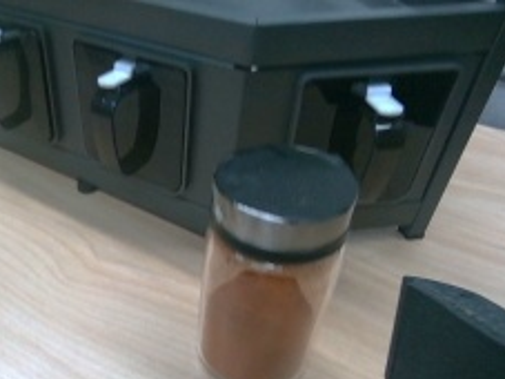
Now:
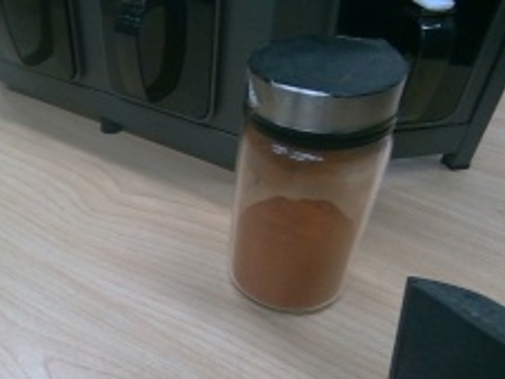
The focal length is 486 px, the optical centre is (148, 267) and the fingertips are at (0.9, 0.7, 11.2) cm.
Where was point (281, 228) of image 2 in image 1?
[245, 321]
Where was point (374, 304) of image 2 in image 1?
out of view
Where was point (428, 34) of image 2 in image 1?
[381, 133]
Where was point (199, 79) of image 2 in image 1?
[171, 156]
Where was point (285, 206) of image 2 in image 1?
[249, 302]
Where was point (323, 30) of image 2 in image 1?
[284, 138]
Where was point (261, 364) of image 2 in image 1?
out of view
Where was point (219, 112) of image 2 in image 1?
[190, 185]
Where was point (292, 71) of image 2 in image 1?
[254, 191]
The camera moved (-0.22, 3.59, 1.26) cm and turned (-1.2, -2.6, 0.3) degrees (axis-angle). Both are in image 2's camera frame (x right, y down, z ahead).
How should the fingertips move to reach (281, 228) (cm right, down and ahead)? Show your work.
Same point in image 1: (245, 321)
Lens distortion: small
Without the rotation = (245, 321) rotated by (1.2, 2.6, -0.3) degrees = (268, 311)
Shift in y = 311 − 228 = 83 px
Pixels from centre = 311 − 267 = 44 px
Depth = (focal length × move down − pixels from centre × move ahead) / shift = (486 × 3.59 − 44 × 1.26) / 83 = (1744.74 − 55.44) / 83 = 1689.3 / 83 = 20.4 cm
Right of the camera = (x − centre x) × depth / focal length = (281 − 148) × 20.4 / 486 = 5.6 cm
Down from the camera = (y − centre y) × depth / focal length = (228 − 267) × 20.4 / 486 = -1.6 cm
Offset = (right, down, depth) − fingertips = (5.6, -1.6, 20.4) − (0.9, 0.7, 11.2) = (4.7, -2.3, 9.2) cm
Is that point where the fingertips would close? no
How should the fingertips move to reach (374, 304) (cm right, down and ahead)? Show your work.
Same point in image 1: out of view, so can't triangulate
Estimated depth ≈ 23.6 cm
Right of the camera = (x − centre x) × depth / focal length = (374 − 148) × 23.6 / 486 = 11.0 cm
Down from the camera = (y − centre y) × depth / focal length = (304 − 267) × 23.6 / 486 = 1.8 cm
Offset = (right, down, depth) − fingertips = (11.0, 1.8, 23.6) − (0.9, 0.7, 11.2) = (10.1, 1.1, 12.4) cm
Is that point where the fingertips would close? no
